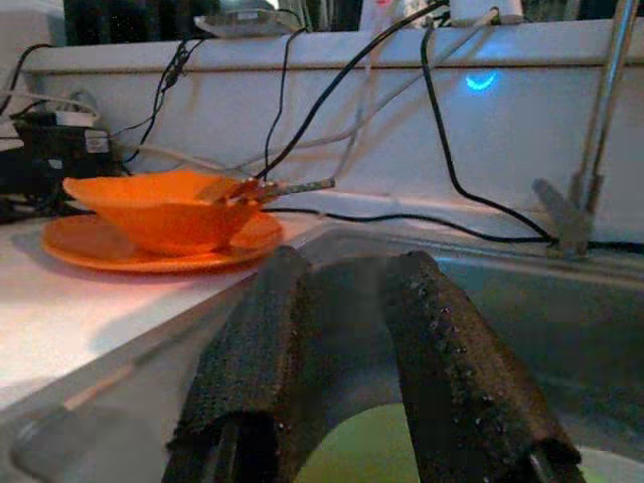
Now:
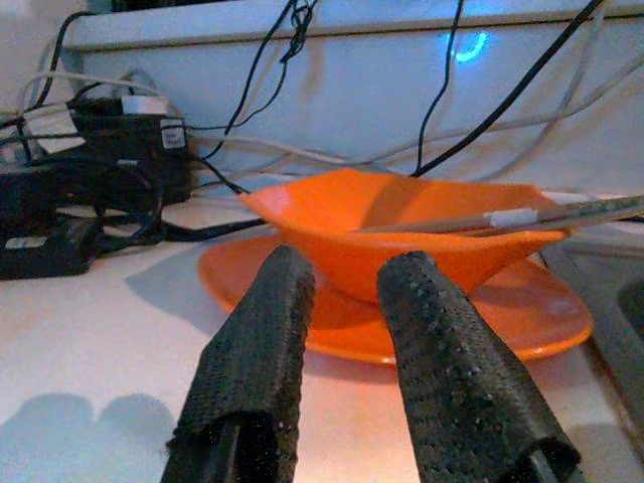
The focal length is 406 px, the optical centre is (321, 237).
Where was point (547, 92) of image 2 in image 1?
[347, 119]
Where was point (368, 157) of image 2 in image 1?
[237, 164]
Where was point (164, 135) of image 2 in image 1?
[88, 142]
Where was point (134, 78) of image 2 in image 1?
[79, 97]
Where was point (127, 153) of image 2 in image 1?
[55, 154]
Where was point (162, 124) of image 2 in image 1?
[87, 134]
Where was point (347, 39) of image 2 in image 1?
[218, 75]
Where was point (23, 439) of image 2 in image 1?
out of view
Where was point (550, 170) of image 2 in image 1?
[360, 178]
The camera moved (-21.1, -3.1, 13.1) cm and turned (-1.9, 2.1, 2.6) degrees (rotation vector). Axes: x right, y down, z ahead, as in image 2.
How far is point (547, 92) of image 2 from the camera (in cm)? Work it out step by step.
Same point in image 1: (347, 119)
Lens distortion: small
Without the rotation = (347, 119) rotated by (1.9, -2.1, -2.6) degrees = (327, 104)
Disparity in x = 327 - 547 = -220 px
Pixels from centre = 327 - 321 = 6 px
Depth = (focal length × move right - pixels from centre × move ahead) / disparity = (406 × (-21.1) - 6 × 13.1) / (-220) = (-8566.6 - 78.6) / (-220) = -8645.2 / (-220) = 39.3 cm
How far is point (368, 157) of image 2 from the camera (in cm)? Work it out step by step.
Same point in image 1: (237, 164)
Lens distortion: small
Without the rotation = (237, 164) rotated by (1.9, -2.1, -2.6) degrees = (217, 154)
Disparity in x = 217 - 368 = -151 px
Pixels from centre = 217 - 321 = -104 px
Depth = (focal length × move right - pixels from centre × move ahead) / disparity = (406 × (-21.1) - (-104) × 13.1) / (-151) = (-8566.6 - (-1362.4)) / (-151) = -7204.2 / (-151) = 47.7 cm
